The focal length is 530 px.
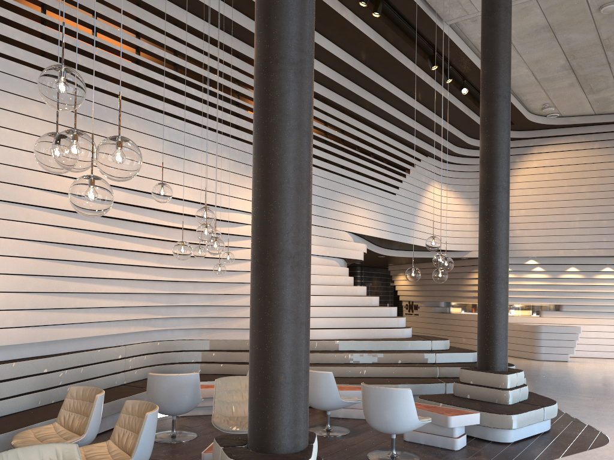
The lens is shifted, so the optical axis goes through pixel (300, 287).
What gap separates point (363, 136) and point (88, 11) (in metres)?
6.13

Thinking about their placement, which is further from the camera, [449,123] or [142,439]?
[449,123]

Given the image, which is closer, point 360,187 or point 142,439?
point 142,439

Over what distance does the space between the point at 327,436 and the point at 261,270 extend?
3.53 metres

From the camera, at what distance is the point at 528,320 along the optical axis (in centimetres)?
1480

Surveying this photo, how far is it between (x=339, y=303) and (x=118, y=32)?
515 cm

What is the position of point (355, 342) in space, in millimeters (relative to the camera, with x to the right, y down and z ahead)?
(884, 897, 8493)

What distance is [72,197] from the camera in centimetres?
204

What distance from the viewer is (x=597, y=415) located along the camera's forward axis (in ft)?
24.4

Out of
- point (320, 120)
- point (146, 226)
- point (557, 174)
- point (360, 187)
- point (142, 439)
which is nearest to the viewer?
point (142, 439)

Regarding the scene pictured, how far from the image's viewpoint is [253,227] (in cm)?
321

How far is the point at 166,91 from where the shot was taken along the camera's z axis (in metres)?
6.80

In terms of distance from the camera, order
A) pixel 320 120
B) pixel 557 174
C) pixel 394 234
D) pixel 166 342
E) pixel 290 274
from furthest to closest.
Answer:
pixel 557 174 → pixel 394 234 → pixel 320 120 → pixel 166 342 → pixel 290 274

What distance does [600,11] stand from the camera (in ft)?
27.2

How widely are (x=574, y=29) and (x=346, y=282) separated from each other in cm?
570

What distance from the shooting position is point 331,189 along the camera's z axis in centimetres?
992

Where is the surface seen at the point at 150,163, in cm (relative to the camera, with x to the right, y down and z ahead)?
(-187, -155, 661)

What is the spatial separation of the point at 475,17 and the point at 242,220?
5000 mm

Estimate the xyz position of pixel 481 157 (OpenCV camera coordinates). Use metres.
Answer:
(2.33, -1.68, 6.84)

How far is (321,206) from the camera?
9.64 meters

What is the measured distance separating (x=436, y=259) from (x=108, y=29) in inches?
182

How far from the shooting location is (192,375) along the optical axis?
5791mm

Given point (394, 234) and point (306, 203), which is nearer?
point (306, 203)
